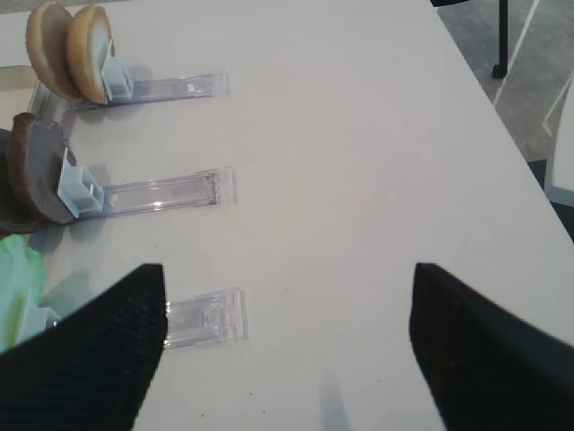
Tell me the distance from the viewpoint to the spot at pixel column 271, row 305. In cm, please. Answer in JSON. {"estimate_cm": 30.9}
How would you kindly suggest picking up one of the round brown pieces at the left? Grip it gently by its edges
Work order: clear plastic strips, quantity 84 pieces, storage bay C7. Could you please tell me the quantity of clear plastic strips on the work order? 84 pieces
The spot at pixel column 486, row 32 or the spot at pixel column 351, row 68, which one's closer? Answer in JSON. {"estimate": "spot at pixel column 351, row 68"}
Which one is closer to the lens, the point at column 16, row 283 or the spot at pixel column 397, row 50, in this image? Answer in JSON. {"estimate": "point at column 16, row 283"}
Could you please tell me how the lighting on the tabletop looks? The tabletop is evenly and fairly brightly lit.
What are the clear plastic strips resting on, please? A white tabletop
